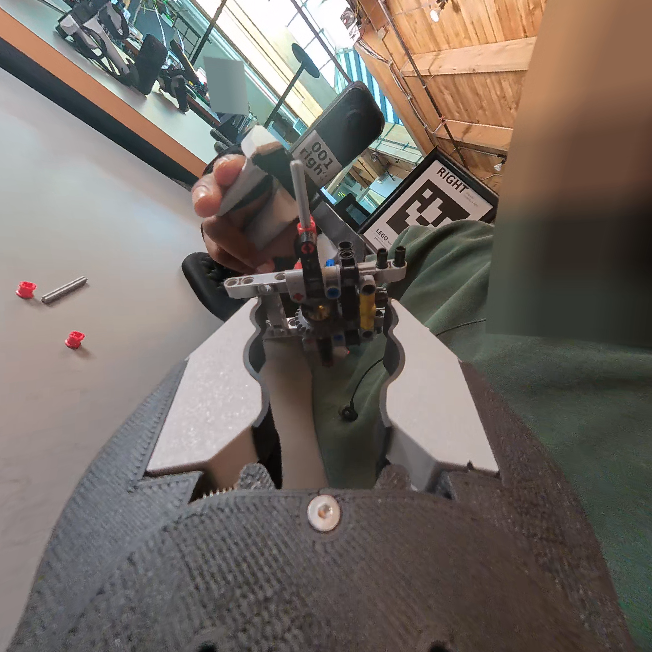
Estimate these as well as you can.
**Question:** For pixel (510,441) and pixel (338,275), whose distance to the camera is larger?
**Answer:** Pixel (338,275)

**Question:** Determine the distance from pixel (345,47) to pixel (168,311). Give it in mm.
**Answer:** 5377 millimeters

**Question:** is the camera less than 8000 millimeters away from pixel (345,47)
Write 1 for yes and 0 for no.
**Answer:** 1

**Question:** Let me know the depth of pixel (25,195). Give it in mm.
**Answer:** 236 millimeters

